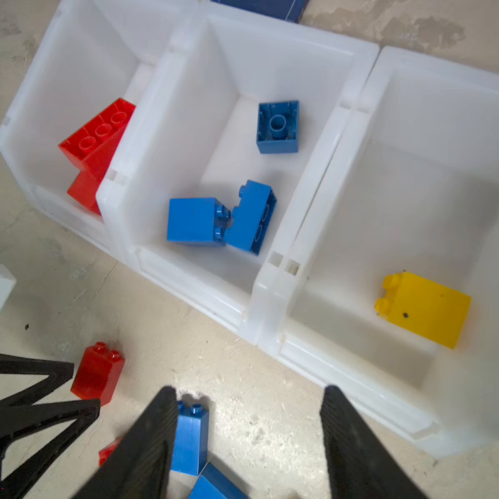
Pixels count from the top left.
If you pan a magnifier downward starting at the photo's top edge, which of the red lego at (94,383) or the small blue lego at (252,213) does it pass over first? The small blue lego
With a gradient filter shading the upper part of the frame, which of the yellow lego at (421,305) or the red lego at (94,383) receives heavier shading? The yellow lego
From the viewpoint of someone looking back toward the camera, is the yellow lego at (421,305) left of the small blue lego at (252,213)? Yes
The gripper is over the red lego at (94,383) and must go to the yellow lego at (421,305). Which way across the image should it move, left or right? Right
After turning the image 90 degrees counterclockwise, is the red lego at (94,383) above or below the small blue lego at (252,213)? Below
